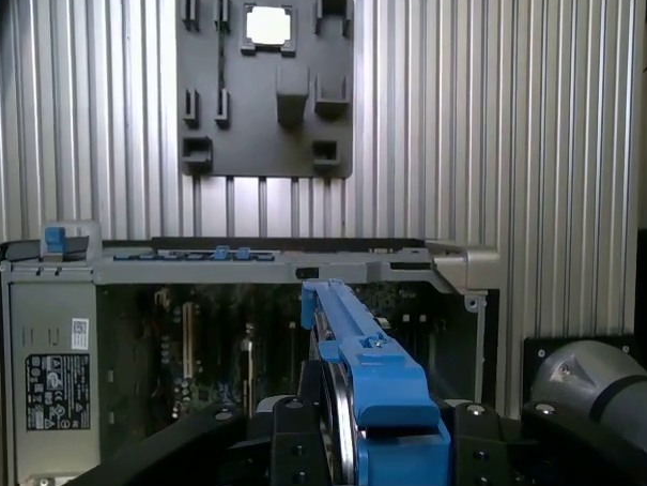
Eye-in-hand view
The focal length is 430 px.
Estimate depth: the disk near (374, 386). About 11.2 cm.
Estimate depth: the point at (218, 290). About 49.6 cm.
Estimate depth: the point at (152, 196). About 50.5 cm.
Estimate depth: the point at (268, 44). About 49.4 cm.
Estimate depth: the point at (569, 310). About 56.2 cm.
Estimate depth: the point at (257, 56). About 50.4 cm.
